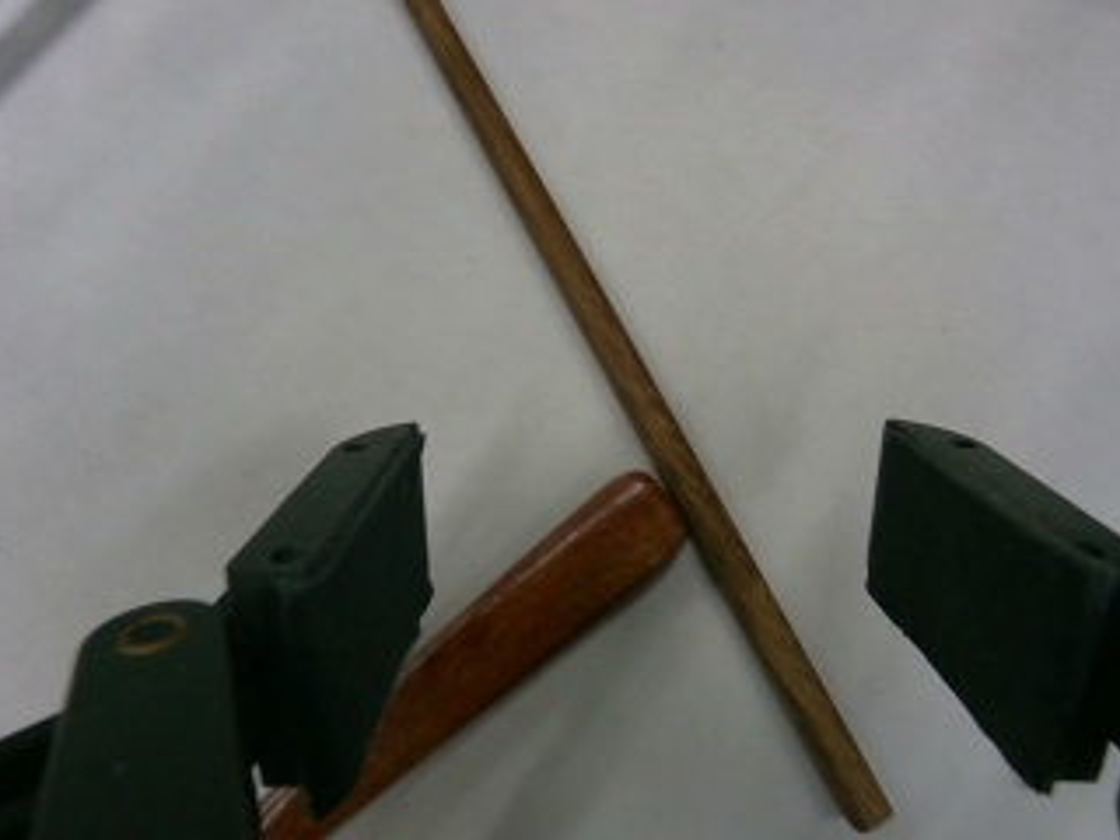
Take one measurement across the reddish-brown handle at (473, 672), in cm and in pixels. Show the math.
True size ≈ 1.3 cm
Edges: (440, 635), (495, 698)
Size in the image = √((495 - 440)² + (698 - 635)²) = 84 px
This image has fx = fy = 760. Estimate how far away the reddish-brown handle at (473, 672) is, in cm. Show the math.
Depth = focal length · true size / size in the image = 760 · 1.3 / 84 = 11.8 cm
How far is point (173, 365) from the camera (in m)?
0.124
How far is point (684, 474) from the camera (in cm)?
12.7
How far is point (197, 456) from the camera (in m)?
0.123
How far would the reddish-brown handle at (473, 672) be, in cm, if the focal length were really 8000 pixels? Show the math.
Depth = focal length · true size / size in the image = 8000 · 1.3 / 84 = 123.8 cm
